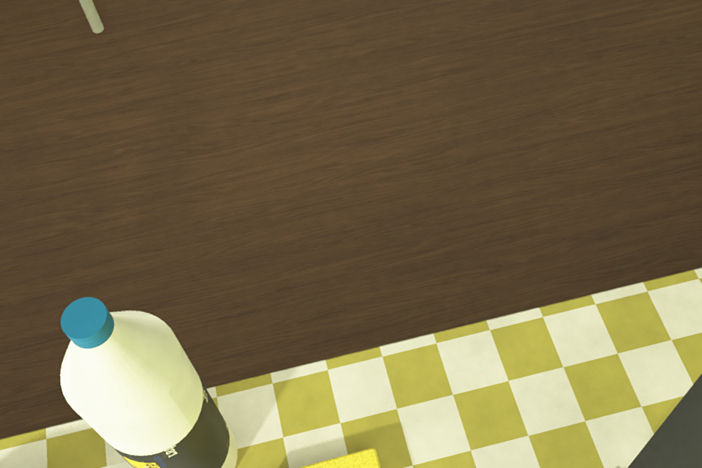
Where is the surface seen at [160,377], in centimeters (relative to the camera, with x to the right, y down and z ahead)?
(-13.5, 10.2, 57.0)

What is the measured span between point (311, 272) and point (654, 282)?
828 millimetres

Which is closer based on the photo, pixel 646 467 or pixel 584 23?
pixel 646 467

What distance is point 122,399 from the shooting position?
55.8 centimetres

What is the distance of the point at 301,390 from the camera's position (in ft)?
2.684

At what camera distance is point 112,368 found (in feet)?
1.785

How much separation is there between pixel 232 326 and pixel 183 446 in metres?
0.887

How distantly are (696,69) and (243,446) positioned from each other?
1.450 metres

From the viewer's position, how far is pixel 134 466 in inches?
26.50

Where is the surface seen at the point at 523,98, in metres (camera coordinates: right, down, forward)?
(0.380, -0.300, 1.782)

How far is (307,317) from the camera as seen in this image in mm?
1531

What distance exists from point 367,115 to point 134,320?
1.270m

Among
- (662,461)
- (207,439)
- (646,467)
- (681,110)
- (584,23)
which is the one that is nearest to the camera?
(662,461)

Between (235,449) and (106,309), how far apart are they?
30.0cm

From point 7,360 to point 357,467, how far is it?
1018 millimetres

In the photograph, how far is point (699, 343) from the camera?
2.686 ft

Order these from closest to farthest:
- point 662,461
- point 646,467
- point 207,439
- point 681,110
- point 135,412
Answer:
point 662,461
point 646,467
point 135,412
point 207,439
point 681,110

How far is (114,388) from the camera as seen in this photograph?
1.811ft

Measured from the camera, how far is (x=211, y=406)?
2.252ft

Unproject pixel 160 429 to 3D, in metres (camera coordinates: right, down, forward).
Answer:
(-0.142, 0.146, 0.602)

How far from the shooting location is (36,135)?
181.1cm

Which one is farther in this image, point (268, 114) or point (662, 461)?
point (268, 114)

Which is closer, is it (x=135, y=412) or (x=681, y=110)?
(x=135, y=412)
